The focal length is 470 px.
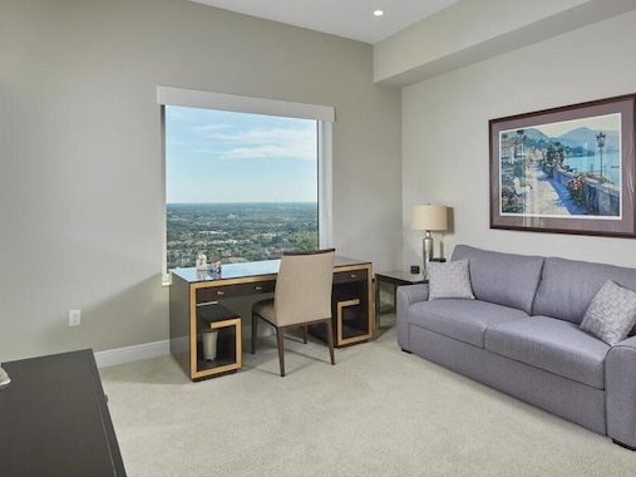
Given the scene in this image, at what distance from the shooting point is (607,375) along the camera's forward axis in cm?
229

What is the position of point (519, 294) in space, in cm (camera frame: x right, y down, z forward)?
(152, 42, 343)

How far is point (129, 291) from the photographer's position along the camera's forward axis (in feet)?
12.3

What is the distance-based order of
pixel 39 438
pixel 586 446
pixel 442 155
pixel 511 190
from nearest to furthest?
pixel 39 438, pixel 586 446, pixel 511 190, pixel 442 155

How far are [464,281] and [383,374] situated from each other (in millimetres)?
1079

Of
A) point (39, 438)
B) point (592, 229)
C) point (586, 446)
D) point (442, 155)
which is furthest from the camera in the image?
point (442, 155)

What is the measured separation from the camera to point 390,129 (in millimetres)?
5010

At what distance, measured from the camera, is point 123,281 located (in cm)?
372

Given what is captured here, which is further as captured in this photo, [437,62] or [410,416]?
[437,62]

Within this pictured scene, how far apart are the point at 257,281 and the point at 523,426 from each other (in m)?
2.02

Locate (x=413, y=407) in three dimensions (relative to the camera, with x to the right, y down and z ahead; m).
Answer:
(0.58, 1.02, 2.79)

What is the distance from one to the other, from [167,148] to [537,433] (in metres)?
3.35

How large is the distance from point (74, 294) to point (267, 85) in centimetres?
234

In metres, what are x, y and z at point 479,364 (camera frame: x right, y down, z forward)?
(1.08, 0.84, 3.05)

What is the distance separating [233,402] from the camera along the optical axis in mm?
2956

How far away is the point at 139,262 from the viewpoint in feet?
12.4

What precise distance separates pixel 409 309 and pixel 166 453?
209 cm

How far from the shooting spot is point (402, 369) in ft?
11.2

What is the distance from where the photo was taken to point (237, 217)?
4.30 meters

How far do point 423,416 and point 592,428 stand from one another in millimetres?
888

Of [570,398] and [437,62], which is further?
[437,62]

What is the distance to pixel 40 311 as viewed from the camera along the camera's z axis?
3435 millimetres
